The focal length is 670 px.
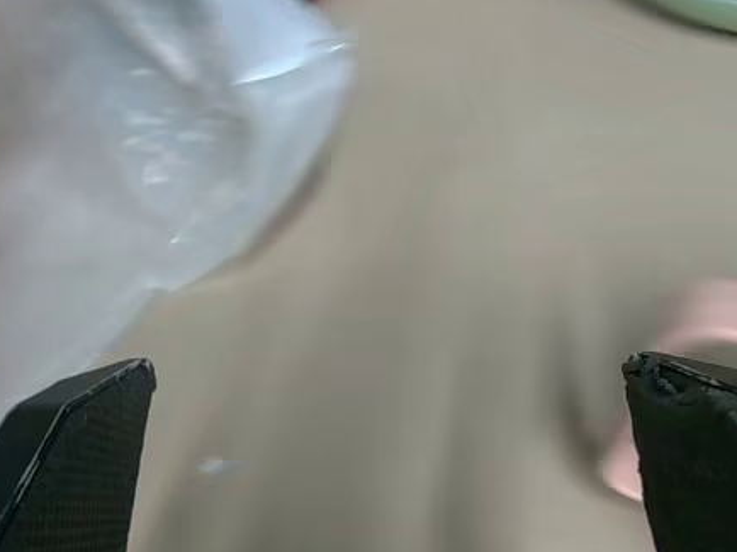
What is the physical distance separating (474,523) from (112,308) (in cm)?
14.7

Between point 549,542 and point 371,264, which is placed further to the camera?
point 371,264

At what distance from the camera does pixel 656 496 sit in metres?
0.09

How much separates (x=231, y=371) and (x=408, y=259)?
0.08m

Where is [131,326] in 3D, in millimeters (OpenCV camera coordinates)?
(-85, 18, 234)

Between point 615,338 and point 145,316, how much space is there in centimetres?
16.4

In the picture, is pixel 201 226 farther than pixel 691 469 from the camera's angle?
Yes

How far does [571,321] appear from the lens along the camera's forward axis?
0.777 ft

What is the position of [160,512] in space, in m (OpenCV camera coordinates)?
(-0.059, 0.067, 0.183)

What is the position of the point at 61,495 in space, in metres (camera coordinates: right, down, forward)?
(-0.032, 0.023, 0.066)

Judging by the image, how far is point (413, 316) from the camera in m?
0.24

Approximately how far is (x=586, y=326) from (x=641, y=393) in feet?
0.47

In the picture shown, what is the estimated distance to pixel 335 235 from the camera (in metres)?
0.27

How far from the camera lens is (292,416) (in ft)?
0.68

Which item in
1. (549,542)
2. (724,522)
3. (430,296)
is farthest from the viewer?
(430,296)

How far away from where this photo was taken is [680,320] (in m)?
0.15

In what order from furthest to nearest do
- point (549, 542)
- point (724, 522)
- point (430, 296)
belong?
1. point (430, 296)
2. point (549, 542)
3. point (724, 522)

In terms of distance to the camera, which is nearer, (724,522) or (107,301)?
(724,522)

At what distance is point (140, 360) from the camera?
0.09 metres

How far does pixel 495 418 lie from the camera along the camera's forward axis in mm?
208

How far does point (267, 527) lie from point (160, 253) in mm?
122

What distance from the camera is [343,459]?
7.78 inches
